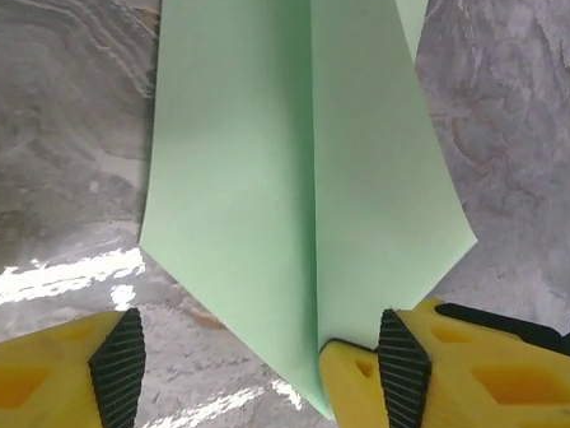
Check the distance from my fingertips to the pale green paper at column 229, row 226. Use cm. Number only. -> 5.0
